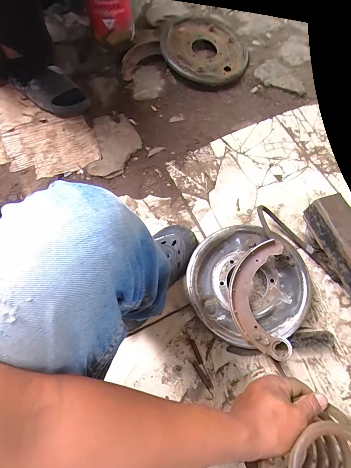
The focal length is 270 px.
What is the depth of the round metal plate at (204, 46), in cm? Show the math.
Opposite edges: (160, 50), (248, 50)
Real size across the line of sight ≈ 29.1 cm
Size in pixels = 248 - 160 = 88 px
Distance = focal length * real size / size in pixels = 270 * 29.1 / 88 = 89.3 cm
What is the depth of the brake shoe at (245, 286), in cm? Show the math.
Opposite edges: (267, 239), (278, 361)
Real size across the line of sight ≈ 26.0 cm
Size in pixels = sqrt((278 - 267)^2 + (361 - 239)^2) = 122 px
Distance = focal length * real size / size in pixels = 270 * 26.0 / 122 = 57.5 cm
